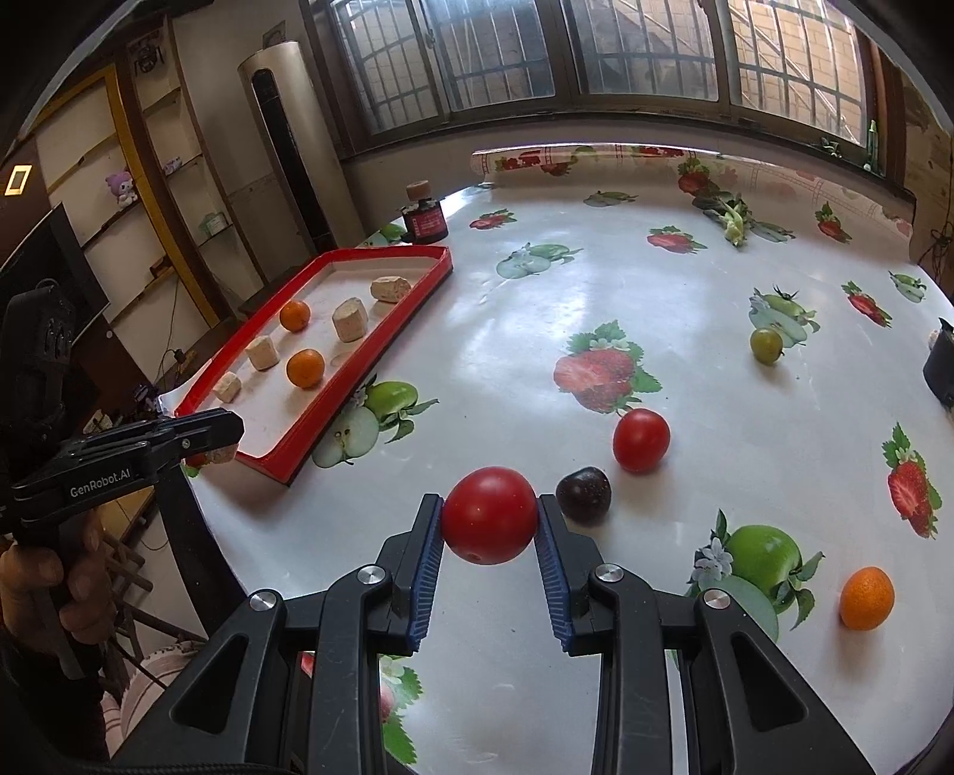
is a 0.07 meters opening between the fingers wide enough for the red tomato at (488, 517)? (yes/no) Yes.
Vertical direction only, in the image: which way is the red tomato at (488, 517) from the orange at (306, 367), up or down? down
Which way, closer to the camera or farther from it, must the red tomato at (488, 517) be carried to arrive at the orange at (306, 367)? farther
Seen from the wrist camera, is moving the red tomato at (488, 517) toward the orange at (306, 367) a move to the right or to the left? left
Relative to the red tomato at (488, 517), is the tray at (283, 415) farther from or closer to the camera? farther
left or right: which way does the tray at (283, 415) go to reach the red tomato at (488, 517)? right
